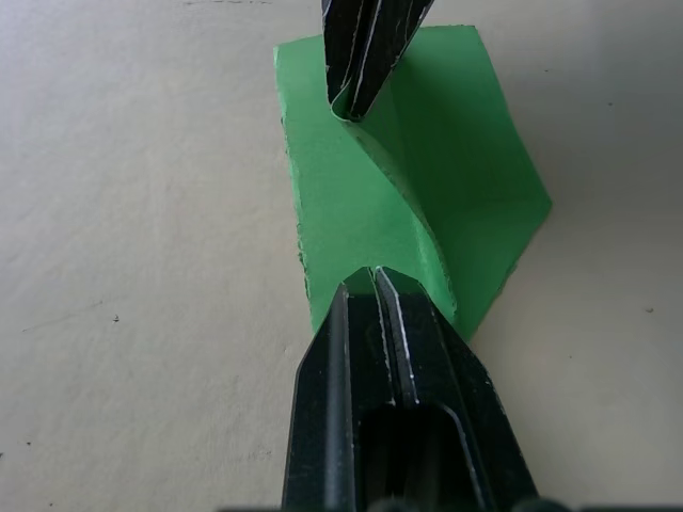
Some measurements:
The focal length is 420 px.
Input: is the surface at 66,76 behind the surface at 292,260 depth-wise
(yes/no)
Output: Yes.
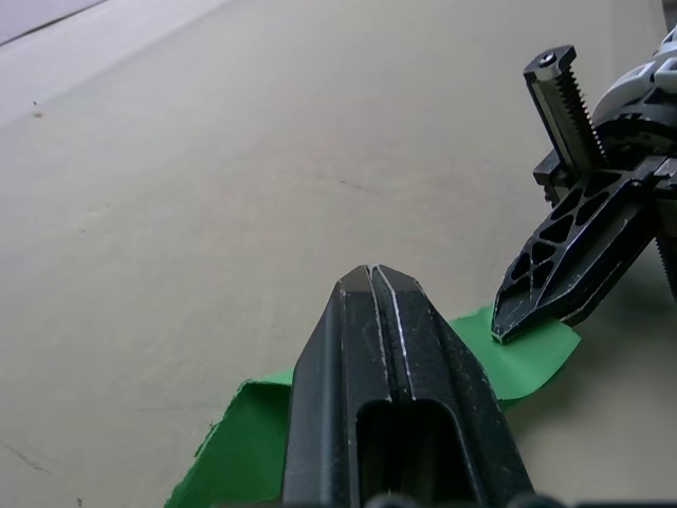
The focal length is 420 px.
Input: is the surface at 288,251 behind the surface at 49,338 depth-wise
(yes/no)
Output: Yes.
